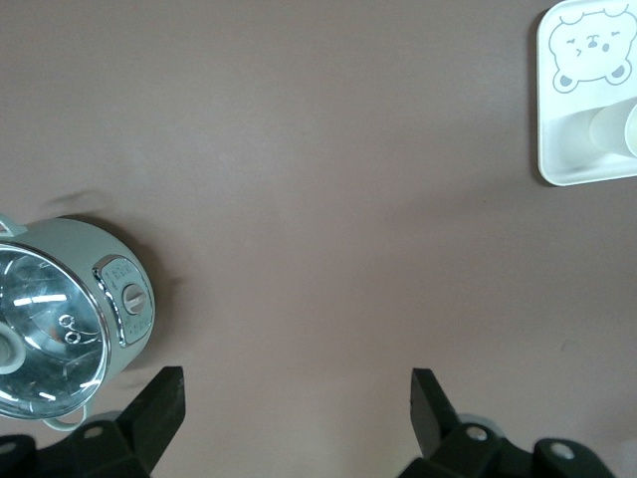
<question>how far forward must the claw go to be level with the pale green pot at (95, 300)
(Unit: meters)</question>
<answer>0.287</answer>
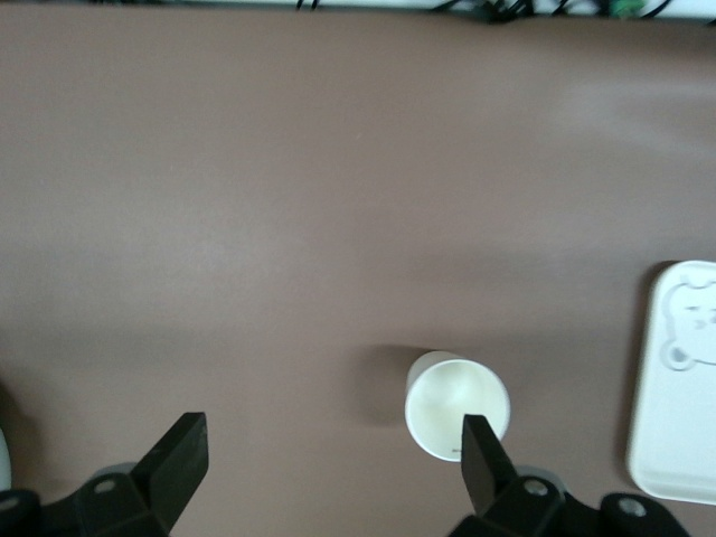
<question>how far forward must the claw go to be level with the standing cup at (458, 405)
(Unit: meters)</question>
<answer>0.228</answer>
